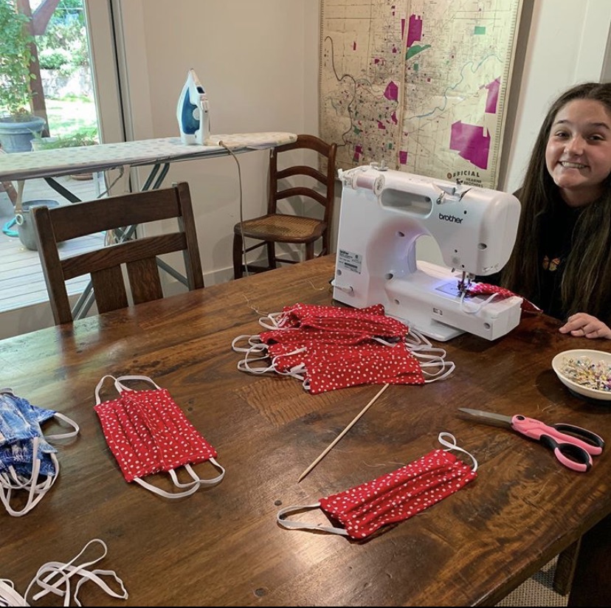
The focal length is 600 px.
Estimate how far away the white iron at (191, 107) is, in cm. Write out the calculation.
Opposite edges: (191, 69), (195, 144)
Physical span parallel to the image plane ~ 31.8 cm
Apparent span = sqrt((195 - 191)**2 + (144 - 69)**2) = 75 px
Depth = focal length * physical span / apparent span = 600 * 31.8 / 75 = 254.4 cm
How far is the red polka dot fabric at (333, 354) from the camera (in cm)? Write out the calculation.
Opposite edges: (261, 342), (407, 328)
Physical span parallel to the image plane ~ 31.4 cm
Apparent span = sqrt((407 - 261)**2 + (342 - 328)**2) = 147 px
Depth = focal length * physical span / apparent span = 600 * 31.4 / 147 = 128.2 cm
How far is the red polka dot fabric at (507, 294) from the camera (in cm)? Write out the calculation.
Opposite edges: (467, 288), (541, 309)
Physical span parallel to the image plane ~ 17.4 cm
Apparent span = sqrt((541 - 467)**2 + (309 - 288)**2) = 77 px
Depth = focal length * physical span / apparent span = 600 * 17.4 / 77 = 135.6 cm
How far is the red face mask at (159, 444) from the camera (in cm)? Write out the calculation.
Opposite edges: (101, 378), (193, 494)
Physical span parallel to the image plane ~ 24.5 cm
Apparent span = sqrt((193 - 101)**2 + (494 - 378)**2) = 148 px
Depth = focal length * physical span / apparent span = 600 * 24.5 / 148 = 99.3 cm
